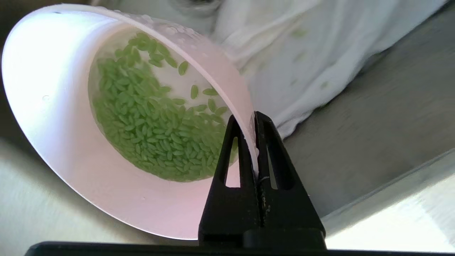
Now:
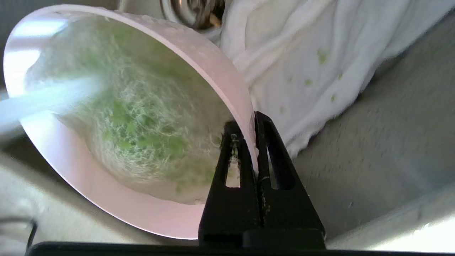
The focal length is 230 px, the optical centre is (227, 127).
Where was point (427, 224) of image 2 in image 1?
[429, 187]
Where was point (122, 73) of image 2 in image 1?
out of view
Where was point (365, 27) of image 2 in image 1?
[361, 19]
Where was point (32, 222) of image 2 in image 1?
out of view
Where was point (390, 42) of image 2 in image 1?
[380, 38]
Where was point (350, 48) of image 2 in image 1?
[345, 38]
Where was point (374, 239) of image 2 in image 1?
[373, 208]
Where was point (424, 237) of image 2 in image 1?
[424, 201]
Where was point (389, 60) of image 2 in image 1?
[376, 55]
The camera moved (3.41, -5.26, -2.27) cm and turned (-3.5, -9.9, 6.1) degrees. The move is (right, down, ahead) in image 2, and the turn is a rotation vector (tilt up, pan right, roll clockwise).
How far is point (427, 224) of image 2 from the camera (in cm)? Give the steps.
Same point in image 1: (429, 187)
Lens distortion: small
Without the rotation = (429, 187) rotated by (3.5, 9.9, -6.1) degrees = (515, 155)
Disparity in x = 515 - 427 = 88 px
Pixels from centre = 515 - 227 = 288 px
Depth = (focal length * move right - pixels from centre * move ahead) / disparity = (230 * 3.41 - 288 * (-2.27)) / 88 = (784.3 - (-653.76)) / 88 = 1438.06 / 88 = 16.3 cm
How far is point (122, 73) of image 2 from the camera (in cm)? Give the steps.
Same point in image 1: out of view, so can't triangulate
Estimated depth ≈ 14.0 cm
